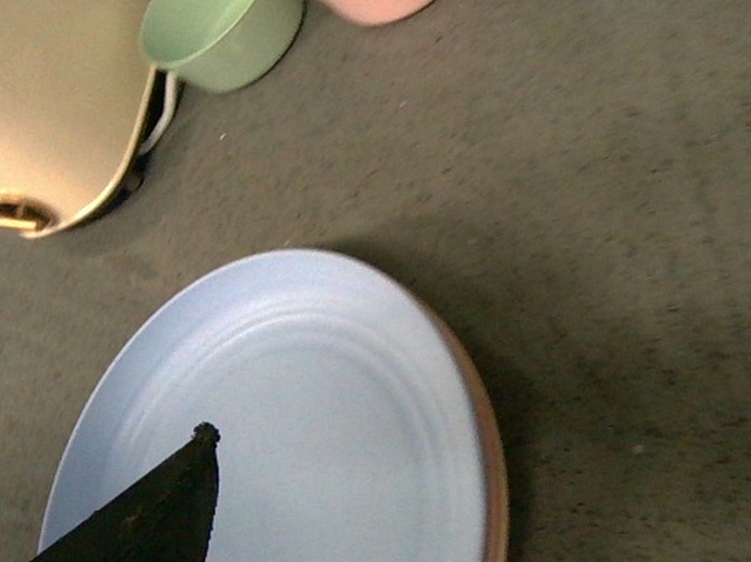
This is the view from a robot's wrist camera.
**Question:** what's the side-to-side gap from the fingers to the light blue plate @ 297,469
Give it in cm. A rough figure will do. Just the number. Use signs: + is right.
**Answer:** -6

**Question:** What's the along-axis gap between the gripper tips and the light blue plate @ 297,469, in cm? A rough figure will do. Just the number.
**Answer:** 13

